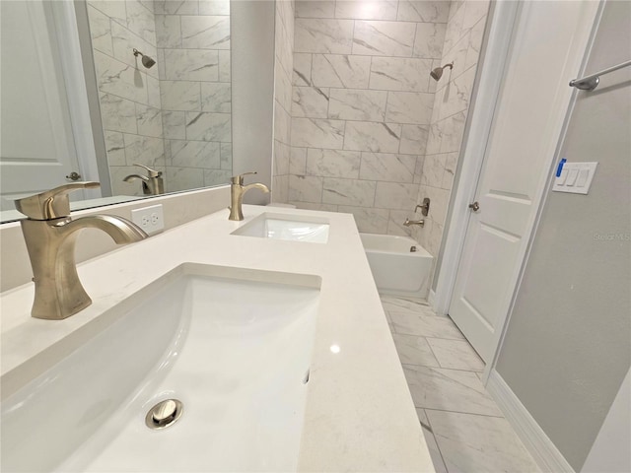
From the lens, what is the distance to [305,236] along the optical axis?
4.06 ft

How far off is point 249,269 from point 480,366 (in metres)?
1.61

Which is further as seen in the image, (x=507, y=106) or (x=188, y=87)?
(x=507, y=106)

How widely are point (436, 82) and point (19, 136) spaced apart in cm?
290

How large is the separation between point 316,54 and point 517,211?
2.25 metres

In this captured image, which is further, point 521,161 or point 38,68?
point 521,161

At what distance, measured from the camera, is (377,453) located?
0.80ft

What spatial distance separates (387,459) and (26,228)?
530 mm

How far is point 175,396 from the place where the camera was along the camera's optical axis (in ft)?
1.56

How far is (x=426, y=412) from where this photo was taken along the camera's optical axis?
1.22 m

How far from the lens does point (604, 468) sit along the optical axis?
2.50ft

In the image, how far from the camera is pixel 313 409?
0.28m

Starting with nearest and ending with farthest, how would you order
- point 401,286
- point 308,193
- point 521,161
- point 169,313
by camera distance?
point 169,313 < point 521,161 < point 401,286 < point 308,193

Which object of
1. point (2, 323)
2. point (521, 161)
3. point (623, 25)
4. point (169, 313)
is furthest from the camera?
point (521, 161)

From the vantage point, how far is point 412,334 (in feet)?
5.90

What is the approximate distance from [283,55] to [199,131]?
4.21ft

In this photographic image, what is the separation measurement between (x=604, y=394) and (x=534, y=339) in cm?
30

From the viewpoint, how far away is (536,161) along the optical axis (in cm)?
126

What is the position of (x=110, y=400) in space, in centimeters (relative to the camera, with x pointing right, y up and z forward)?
(-32, -26, 41)

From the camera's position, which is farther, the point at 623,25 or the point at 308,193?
the point at 308,193

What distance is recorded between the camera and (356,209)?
9.47 feet

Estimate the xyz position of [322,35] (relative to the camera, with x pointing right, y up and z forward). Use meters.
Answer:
(0.07, 1.90, 2.48)

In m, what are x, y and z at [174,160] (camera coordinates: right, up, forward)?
(-0.55, 0.30, 1.01)
